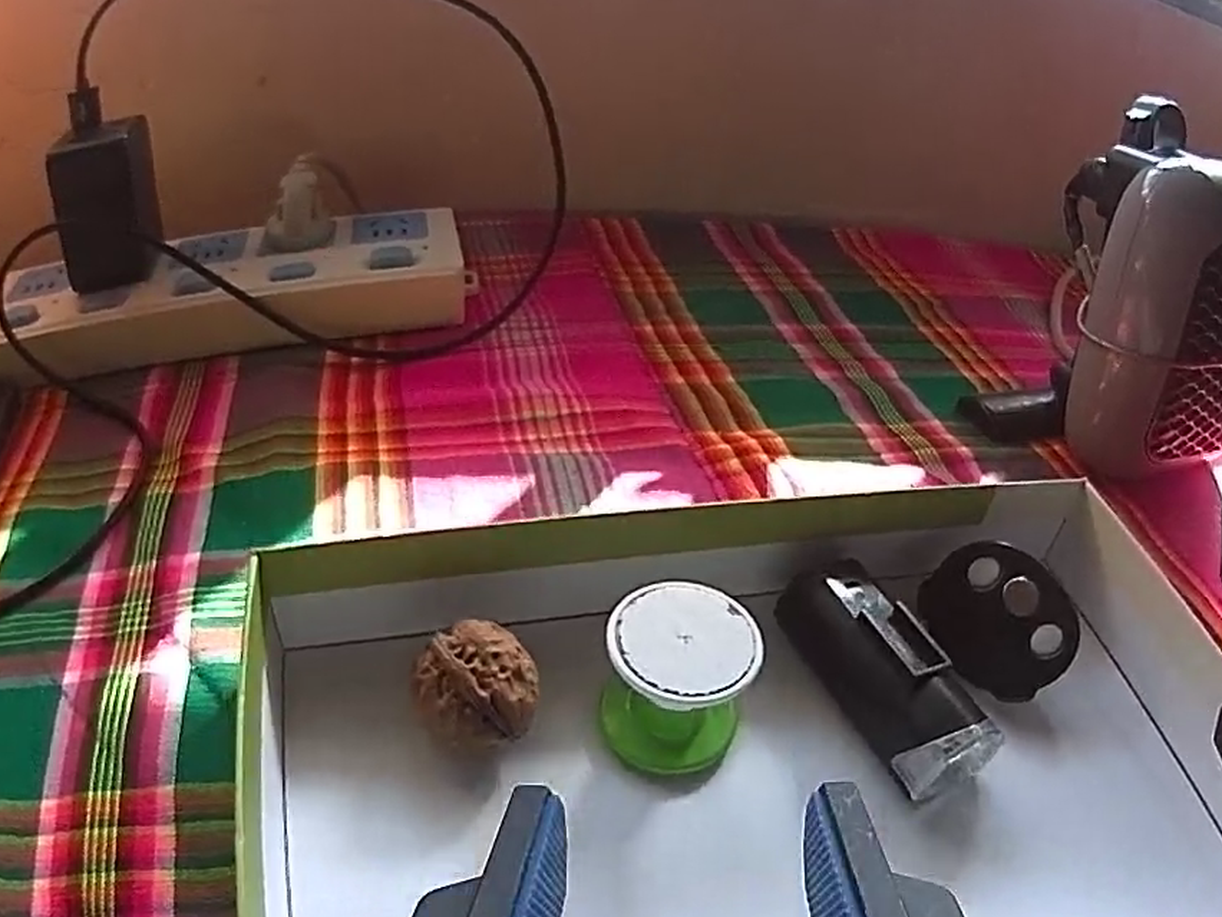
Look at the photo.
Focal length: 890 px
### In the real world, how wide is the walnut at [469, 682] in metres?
about 0.028 m

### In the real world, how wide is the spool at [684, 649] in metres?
about 0.028 m

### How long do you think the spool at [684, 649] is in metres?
about 0.045 m

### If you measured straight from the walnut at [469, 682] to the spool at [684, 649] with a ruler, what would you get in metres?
about 0.047 m

